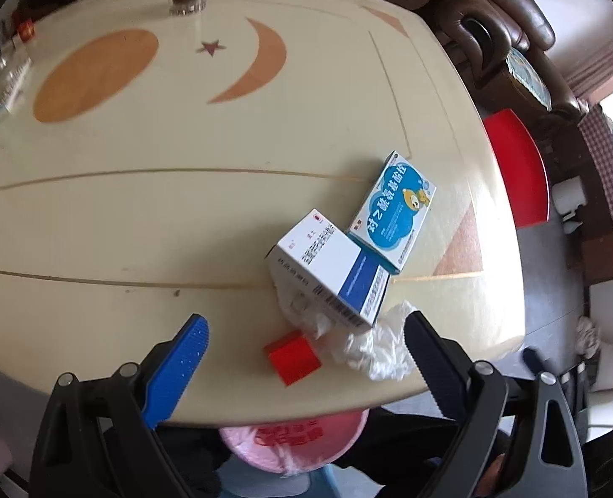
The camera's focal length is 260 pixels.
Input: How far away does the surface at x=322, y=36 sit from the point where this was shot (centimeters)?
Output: 28.7 cm
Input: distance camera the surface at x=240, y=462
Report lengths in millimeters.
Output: 523 mm
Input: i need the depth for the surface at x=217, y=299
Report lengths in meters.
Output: 0.189 m
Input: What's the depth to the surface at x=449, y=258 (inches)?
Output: 10.1 in
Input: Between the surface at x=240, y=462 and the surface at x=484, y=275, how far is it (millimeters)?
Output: 739 mm
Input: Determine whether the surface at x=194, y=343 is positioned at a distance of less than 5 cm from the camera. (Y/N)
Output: N
